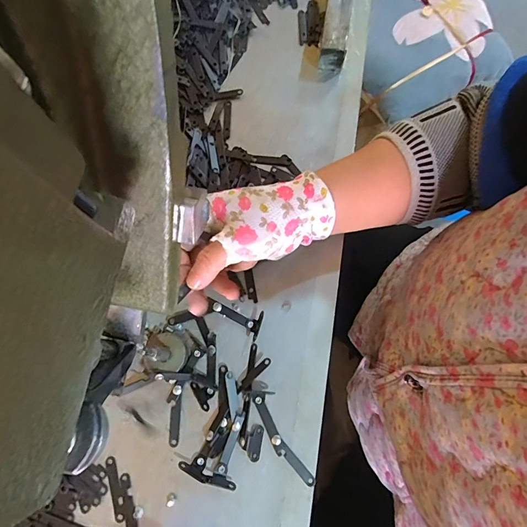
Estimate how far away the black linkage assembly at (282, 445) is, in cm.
32.3
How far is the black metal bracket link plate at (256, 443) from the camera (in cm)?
32.1
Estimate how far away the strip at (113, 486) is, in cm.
31.6
